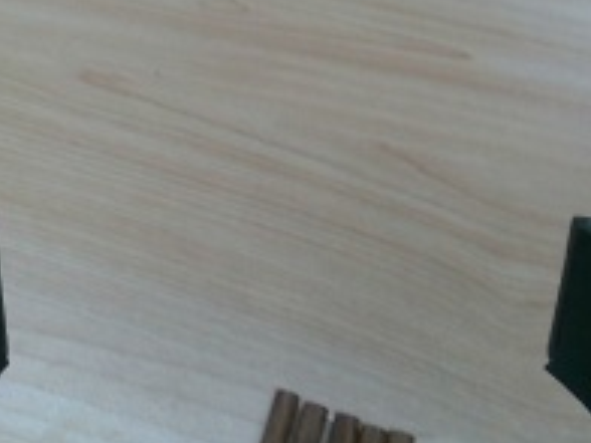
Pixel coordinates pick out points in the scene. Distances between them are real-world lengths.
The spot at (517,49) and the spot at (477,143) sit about 5.5 cm from each other.
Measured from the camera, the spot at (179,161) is 22.5 cm away.
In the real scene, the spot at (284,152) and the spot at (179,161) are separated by 3.7 cm, point to point.
